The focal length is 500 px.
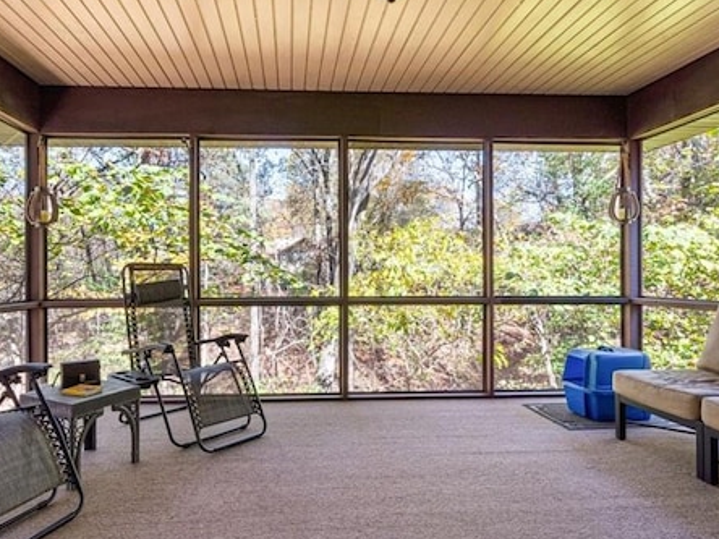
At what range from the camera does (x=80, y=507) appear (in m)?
2.25

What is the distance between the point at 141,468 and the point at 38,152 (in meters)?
2.94

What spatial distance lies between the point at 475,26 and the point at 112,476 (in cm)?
353

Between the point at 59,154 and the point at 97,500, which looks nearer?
the point at 97,500

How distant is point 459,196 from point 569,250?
3.82 ft

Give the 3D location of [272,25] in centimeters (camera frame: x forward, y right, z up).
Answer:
(320, -56, 157)

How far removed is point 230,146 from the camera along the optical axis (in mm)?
4500

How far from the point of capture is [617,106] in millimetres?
4885

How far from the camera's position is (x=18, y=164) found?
399 cm

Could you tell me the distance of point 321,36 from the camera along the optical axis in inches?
134

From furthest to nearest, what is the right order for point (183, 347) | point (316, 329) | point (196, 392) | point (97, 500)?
1. point (316, 329)
2. point (183, 347)
3. point (196, 392)
4. point (97, 500)

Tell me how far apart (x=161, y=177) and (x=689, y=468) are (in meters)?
4.38

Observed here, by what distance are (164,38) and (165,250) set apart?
1.80 meters

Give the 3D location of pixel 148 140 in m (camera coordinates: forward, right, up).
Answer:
(4.36, -1.90, 1.16)

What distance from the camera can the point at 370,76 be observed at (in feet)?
13.7

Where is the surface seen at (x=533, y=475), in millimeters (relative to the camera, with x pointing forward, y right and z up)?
(2891, 959, -1147)

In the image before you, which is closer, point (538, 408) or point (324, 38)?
point (324, 38)

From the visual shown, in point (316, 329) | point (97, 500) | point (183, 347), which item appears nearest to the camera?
point (97, 500)

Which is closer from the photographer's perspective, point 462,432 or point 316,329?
point 462,432

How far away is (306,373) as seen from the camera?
4.61m

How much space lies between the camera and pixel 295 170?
15.1 ft

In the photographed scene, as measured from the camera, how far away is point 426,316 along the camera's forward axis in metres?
4.75

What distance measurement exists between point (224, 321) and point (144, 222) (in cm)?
113
